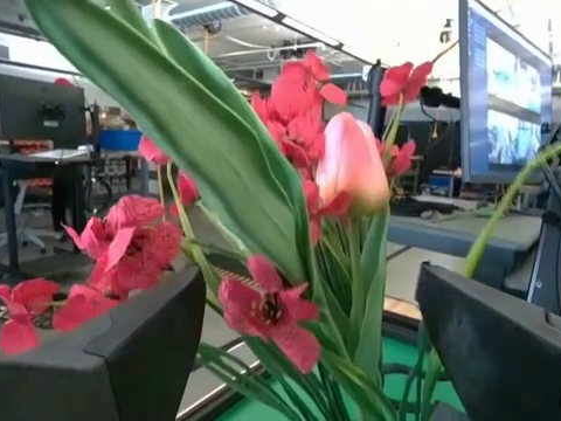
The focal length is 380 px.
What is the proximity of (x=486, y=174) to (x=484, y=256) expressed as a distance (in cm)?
19.8

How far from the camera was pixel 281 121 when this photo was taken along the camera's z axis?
176 millimetres

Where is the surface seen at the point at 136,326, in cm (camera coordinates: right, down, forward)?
(-2.6, 2.1, 6.8)

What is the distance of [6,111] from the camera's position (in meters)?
2.33

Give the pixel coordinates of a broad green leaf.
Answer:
(196, 129)

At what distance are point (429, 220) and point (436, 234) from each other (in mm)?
98

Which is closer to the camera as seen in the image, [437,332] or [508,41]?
[437,332]

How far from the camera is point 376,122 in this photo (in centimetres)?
103.6

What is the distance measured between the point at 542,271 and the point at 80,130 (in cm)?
311.1

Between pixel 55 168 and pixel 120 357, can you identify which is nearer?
pixel 120 357

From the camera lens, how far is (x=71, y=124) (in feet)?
9.09

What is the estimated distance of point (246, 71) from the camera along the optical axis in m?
5.05

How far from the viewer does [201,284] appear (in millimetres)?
101

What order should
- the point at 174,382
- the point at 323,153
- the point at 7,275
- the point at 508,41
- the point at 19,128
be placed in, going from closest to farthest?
1. the point at 174,382
2. the point at 323,153
3. the point at 508,41
4. the point at 19,128
5. the point at 7,275

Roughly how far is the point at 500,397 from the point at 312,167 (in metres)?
0.11

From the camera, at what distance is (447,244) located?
872 millimetres

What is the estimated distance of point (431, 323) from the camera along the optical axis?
0.10 metres

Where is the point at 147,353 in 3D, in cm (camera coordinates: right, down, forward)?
(-2.5, 2.7, 7.0)
